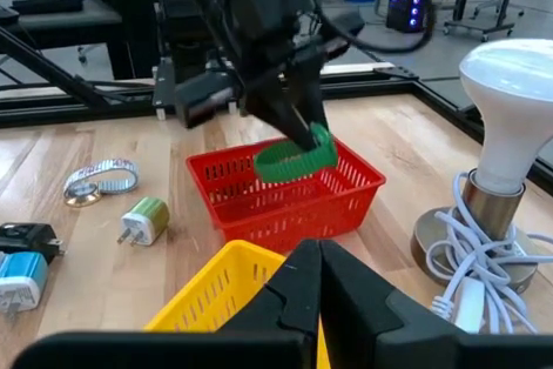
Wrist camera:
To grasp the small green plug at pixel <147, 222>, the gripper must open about 1.5 inches.
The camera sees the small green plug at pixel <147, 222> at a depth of 13.0 inches.
